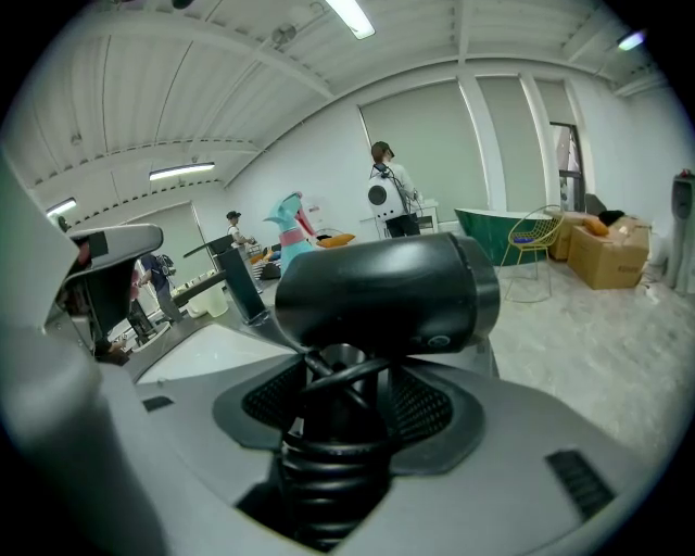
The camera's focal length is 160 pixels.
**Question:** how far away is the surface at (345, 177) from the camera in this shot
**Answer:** Roughly 236.6 centimetres

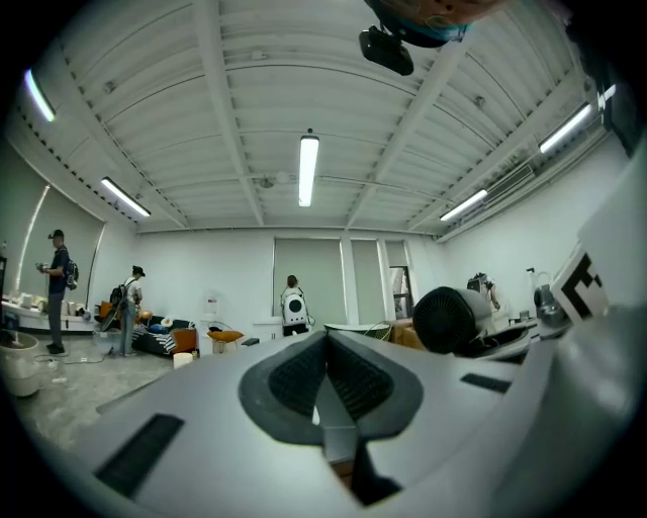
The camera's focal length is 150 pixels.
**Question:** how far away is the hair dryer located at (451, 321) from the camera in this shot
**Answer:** Roughly 11.6 centimetres

